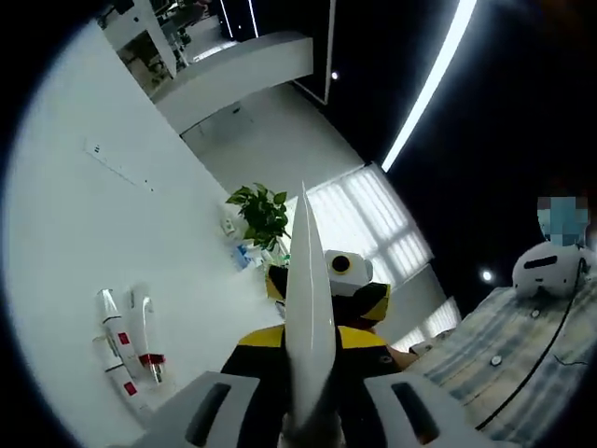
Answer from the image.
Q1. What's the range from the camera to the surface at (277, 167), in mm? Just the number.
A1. 2641

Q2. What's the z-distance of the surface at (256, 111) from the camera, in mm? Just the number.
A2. 2819

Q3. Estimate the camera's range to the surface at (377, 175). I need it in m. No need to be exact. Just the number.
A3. 2.68

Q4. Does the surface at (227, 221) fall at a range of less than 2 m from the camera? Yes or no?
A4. Yes

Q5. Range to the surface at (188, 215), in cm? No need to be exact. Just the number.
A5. 61

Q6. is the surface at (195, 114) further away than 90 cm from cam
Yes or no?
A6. Yes

